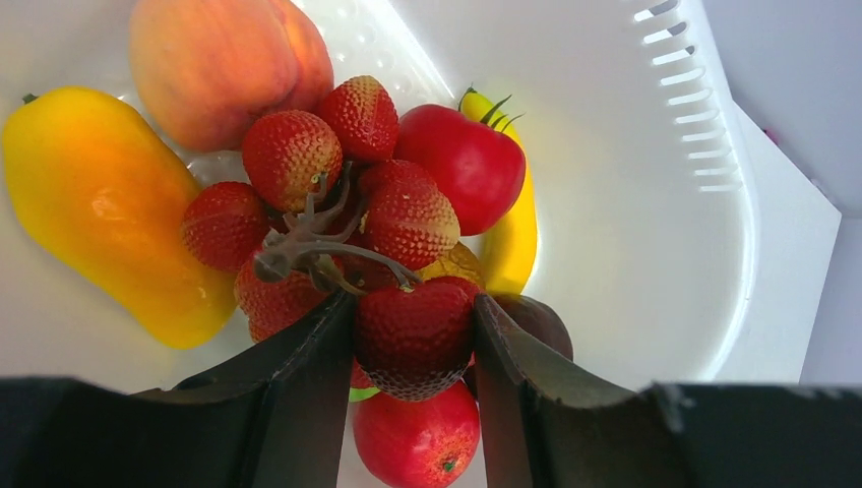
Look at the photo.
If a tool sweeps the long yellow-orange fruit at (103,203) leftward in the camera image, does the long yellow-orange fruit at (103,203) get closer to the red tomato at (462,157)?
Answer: no
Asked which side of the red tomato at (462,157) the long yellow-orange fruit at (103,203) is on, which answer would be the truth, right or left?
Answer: left
